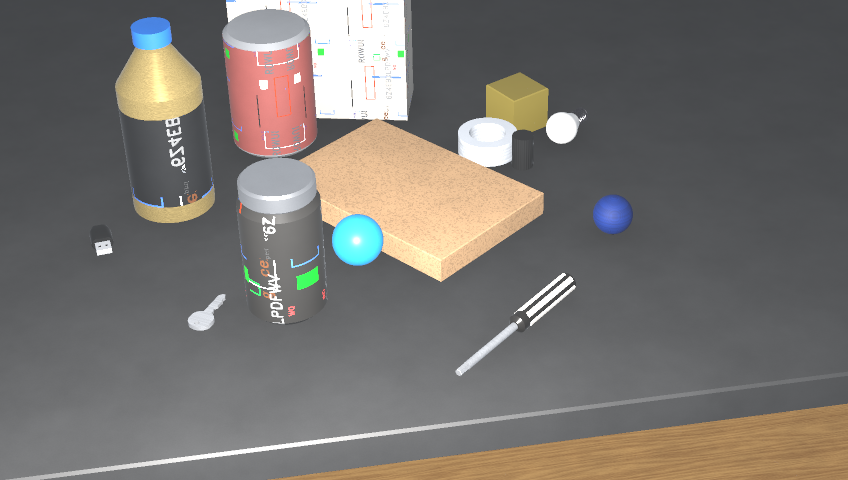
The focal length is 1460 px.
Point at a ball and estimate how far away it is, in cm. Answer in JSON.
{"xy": [613, 214], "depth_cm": 113.7}
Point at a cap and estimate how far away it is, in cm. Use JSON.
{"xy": [522, 149], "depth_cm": 122.8}
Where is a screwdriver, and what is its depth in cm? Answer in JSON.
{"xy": [526, 316], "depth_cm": 105.0}
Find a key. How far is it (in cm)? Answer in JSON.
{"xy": [206, 315], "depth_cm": 107.5}
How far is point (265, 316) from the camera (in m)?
1.062
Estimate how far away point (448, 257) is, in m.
1.104
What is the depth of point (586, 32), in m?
1.451
